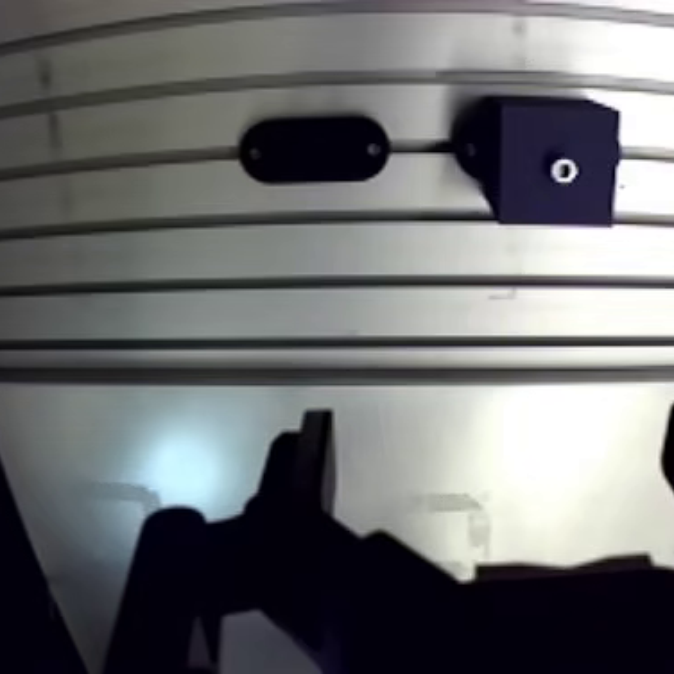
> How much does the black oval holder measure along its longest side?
~10.6 centimetres.
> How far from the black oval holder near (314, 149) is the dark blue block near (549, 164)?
~15.8 centimetres.
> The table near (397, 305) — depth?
~51.9 centimetres.
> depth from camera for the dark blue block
~39.8 centimetres.
